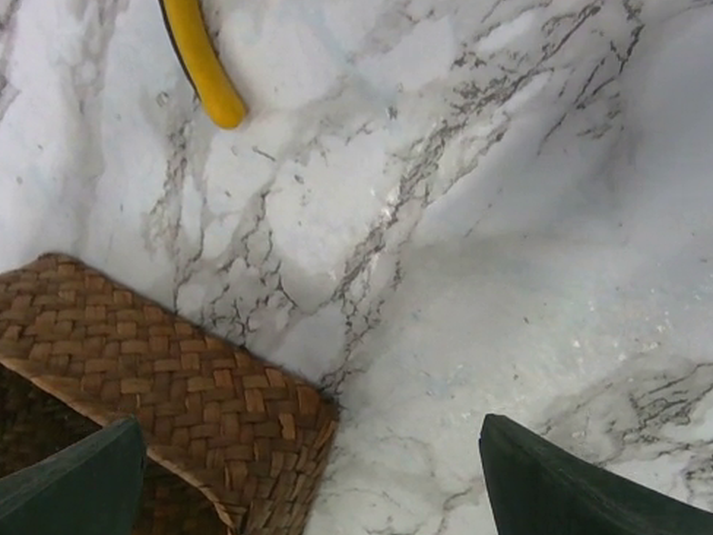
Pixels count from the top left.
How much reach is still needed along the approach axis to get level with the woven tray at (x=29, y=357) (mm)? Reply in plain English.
The gripper's remaining advance to be level with the woven tray at (x=29, y=357) is 71 millimetres.
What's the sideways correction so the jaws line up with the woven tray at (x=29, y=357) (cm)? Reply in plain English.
The horizontal offset in the image from the tool tip to the woven tray at (x=29, y=357) is 11.9 centimetres left.
